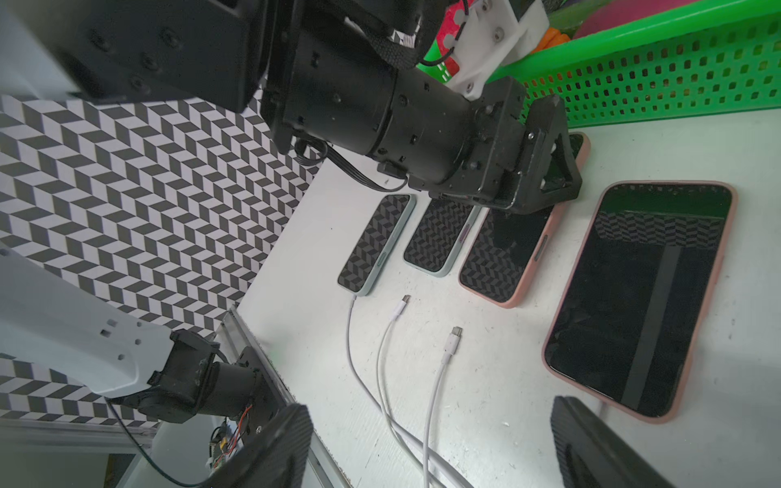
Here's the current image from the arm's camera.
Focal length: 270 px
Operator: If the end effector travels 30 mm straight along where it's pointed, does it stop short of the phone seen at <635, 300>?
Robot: Yes
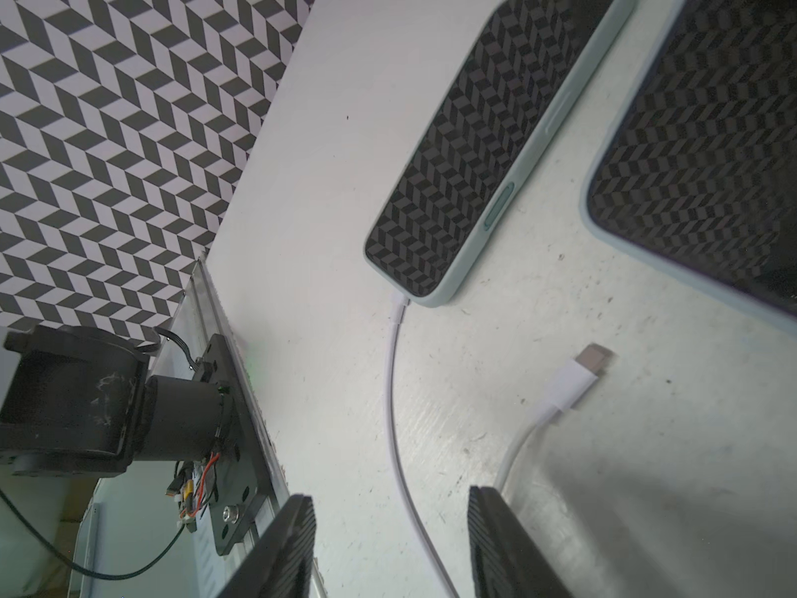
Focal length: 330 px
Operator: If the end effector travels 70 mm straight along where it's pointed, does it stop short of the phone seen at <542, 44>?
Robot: Yes
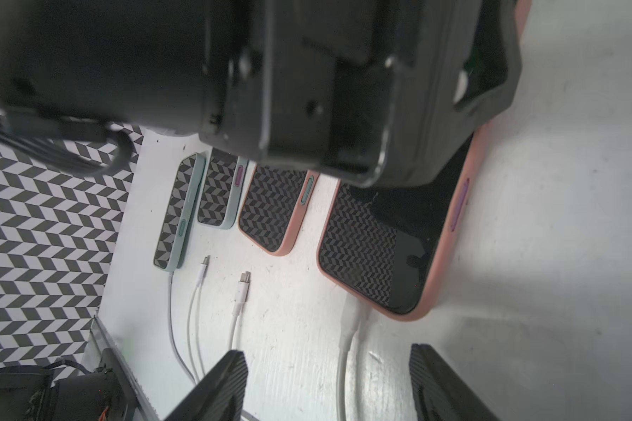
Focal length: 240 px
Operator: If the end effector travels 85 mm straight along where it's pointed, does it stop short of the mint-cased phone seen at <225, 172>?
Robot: Yes
